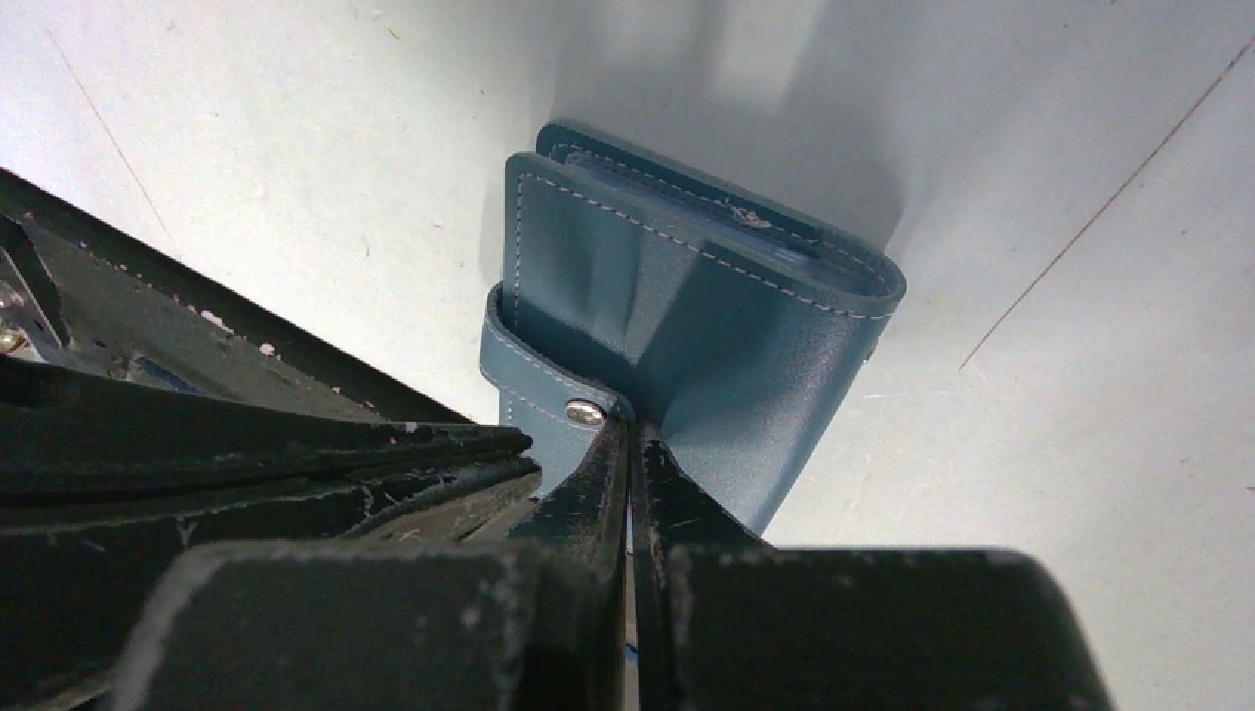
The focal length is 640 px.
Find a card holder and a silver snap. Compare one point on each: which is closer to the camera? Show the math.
Card holder: at (690, 307), depth ≈ 11.9 cm
Silver snap: at (586, 414), depth ≈ 14.6 cm
Comparison: 11.9 < 14.6
Closer: card holder
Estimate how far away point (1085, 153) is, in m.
0.09
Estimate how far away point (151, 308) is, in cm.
25.4
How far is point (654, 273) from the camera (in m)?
0.12
